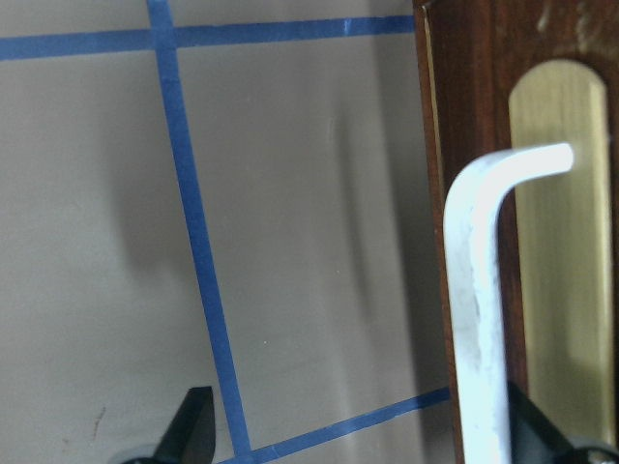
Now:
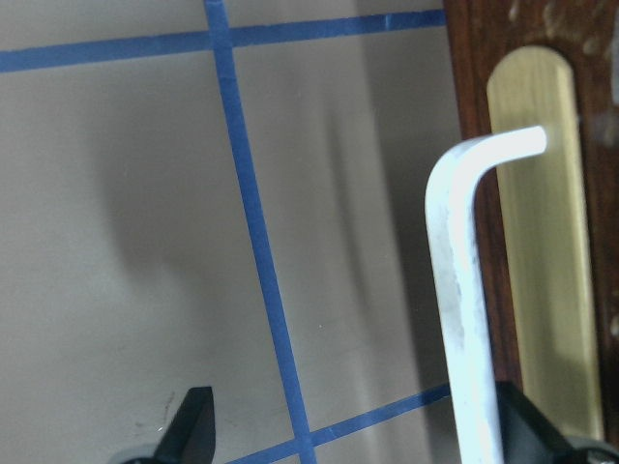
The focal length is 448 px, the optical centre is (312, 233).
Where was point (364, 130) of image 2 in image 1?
[317, 139]
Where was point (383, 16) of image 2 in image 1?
[342, 21]
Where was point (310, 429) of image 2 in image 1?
[252, 448]
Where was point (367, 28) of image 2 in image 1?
[324, 32]
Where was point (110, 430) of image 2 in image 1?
[36, 445]
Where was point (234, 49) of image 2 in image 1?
[178, 50]
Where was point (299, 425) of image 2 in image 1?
[239, 443]
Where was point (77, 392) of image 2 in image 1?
[0, 406]
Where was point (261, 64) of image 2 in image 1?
[208, 66]
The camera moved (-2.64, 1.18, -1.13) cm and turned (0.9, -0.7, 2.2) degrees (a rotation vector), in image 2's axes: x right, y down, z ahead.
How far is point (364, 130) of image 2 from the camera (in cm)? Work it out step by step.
In image 1: (317, 139)
Lens distortion: small
Without the rotation = (317, 139) rotated by (-0.9, 0.7, -2.2) degrees = (319, 146)
Shift in x = 319 - 364 = -45 px
Pixels from centre = 319 - 312 = 7 px
Depth = (focal length * move right - pixels from centre * move ahead) / shift = (448 * (-2.64) - 7 * (-1.13)) / (-45) = (-1182.72 - (-7.91)) / (-45) = -1174.81 / (-45) = 26.1 cm
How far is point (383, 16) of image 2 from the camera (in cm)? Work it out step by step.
In image 1: (342, 21)
Lens distortion: small
Without the rotation = (342, 21) rotated by (-0.9, 0.7, -2.2) degrees = (339, 28)
Shift in x = 339 - 383 = -44 px
Pixels from centre = 339 - 312 = 27 px
Depth = (focal length * move right - pixels from centre * move ahead) / shift = (448 * (-2.64) - 27 * (-1.13)) / (-44) = (-1182.72 - (-30.51)) / (-44) = -1152.21 / (-44) = 26.2 cm
